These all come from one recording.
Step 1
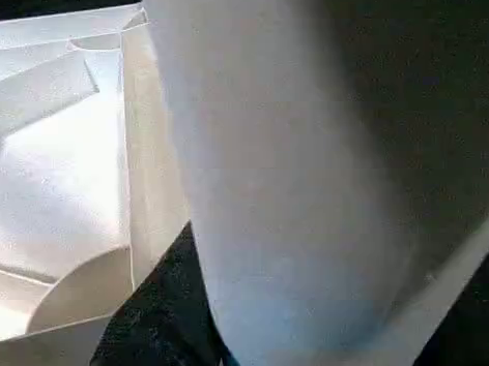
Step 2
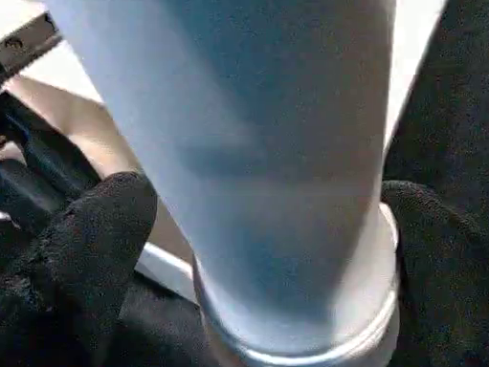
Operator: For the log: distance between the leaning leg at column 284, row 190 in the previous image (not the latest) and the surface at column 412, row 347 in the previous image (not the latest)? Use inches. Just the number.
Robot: 1.6
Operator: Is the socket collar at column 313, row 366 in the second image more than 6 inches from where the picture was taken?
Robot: no
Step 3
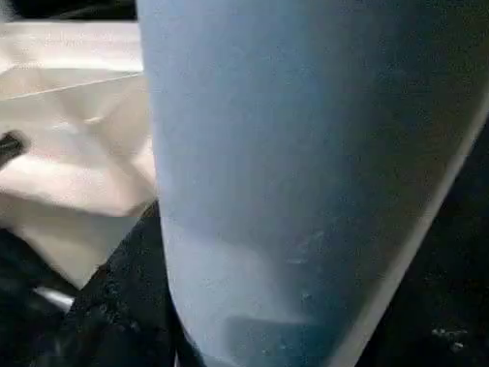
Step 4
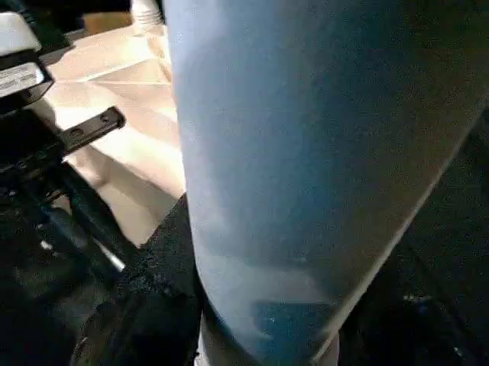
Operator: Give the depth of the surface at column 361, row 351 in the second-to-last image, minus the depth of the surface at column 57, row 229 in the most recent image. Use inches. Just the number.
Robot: -4.5
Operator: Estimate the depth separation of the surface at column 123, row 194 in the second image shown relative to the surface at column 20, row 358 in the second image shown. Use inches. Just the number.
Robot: 1.2
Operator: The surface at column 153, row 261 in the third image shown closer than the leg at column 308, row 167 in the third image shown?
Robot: no
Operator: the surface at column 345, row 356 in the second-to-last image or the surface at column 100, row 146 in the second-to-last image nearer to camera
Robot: surface at column 345, row 356 in the second-to-last image
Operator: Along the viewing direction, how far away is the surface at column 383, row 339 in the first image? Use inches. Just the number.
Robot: 2.4
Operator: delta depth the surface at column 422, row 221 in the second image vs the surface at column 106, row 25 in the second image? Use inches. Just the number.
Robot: 1.7
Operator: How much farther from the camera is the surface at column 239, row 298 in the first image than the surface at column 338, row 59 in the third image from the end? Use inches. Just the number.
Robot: 0.9
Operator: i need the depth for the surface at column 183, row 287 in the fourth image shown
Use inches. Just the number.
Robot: 2.6
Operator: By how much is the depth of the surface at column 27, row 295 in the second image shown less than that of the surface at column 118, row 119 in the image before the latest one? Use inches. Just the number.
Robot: 9.1
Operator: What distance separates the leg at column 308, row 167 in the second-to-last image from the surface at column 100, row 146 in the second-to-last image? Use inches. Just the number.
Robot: 9.7
